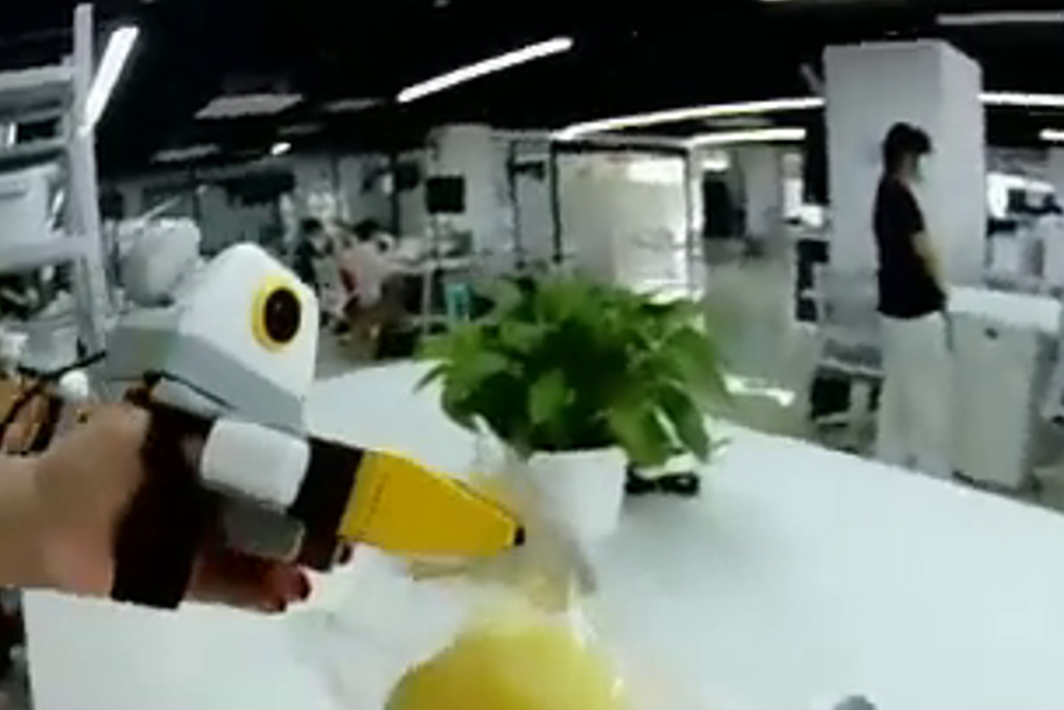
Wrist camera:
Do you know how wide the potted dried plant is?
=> No potted dried plant in this image
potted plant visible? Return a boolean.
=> True
